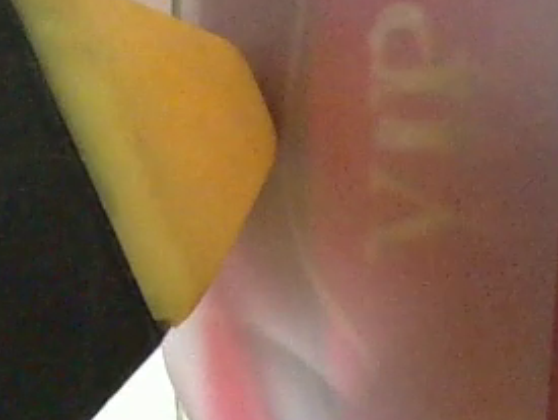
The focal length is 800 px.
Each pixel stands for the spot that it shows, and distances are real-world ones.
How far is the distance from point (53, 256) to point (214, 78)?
33 mm

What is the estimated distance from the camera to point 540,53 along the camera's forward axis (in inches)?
3.44

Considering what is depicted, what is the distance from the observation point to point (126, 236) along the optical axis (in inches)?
2.82

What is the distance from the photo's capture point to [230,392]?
0.124m

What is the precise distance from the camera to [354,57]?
0.101 meters

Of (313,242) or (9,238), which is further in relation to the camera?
(313,242)

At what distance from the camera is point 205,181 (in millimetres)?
82

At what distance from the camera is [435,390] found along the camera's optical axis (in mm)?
98

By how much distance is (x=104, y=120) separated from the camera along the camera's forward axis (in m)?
0.071

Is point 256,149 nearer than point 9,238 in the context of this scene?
No

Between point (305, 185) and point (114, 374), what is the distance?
4.5 cm

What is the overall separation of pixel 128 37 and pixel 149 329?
2.8 centimetres

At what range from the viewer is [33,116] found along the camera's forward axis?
0.221 ft

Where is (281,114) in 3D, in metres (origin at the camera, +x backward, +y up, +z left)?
(-0.110, 0.013, 0.000)

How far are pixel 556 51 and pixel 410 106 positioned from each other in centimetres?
1.7

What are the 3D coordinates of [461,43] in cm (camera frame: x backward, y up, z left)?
(-9.2, 1.9, -2.0)

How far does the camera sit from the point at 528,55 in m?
0.088

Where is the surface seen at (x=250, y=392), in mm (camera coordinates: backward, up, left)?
(-120, -28, 4)

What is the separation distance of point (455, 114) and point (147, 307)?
43mm
